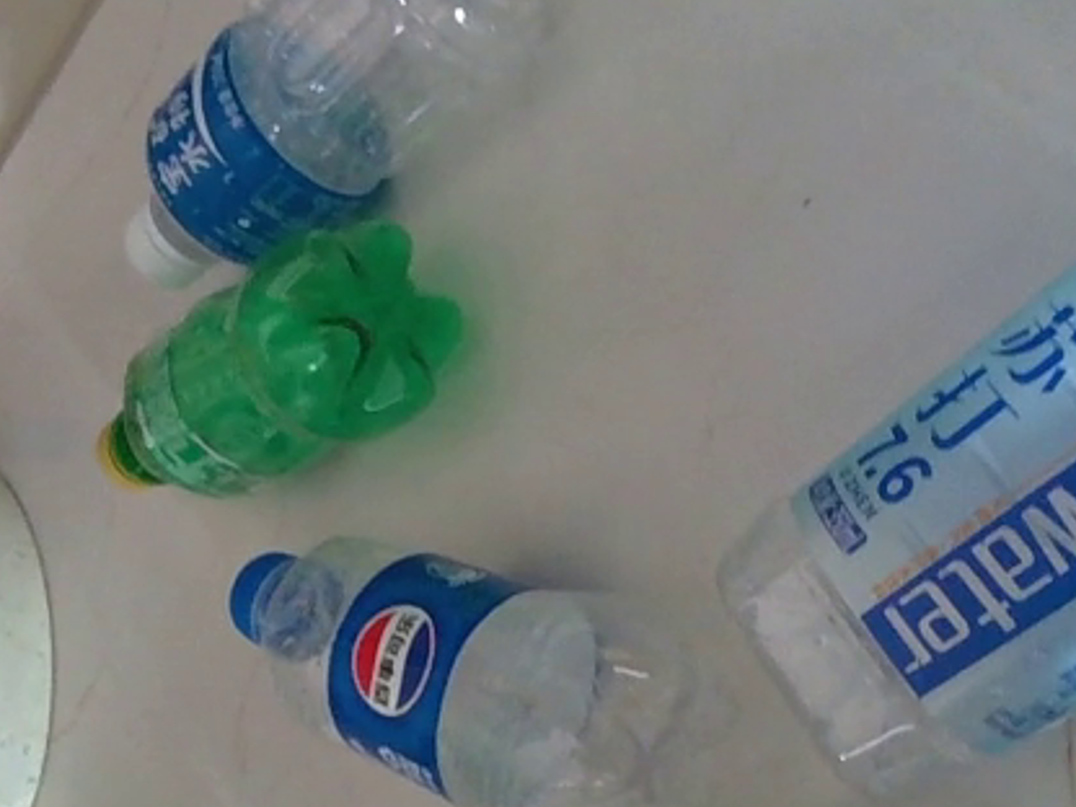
Prompt: To list the green bottle near <290, 378> ahead of the Pepsi bottle near <461, 699> when naming things across the image from one edge to the other, which edge, left or right, do you begin at?
Response: left

Prompt: Would panning the wrist camera slightly left bring the green bottle near <290, 378> nearer the image centre?
Response: yes

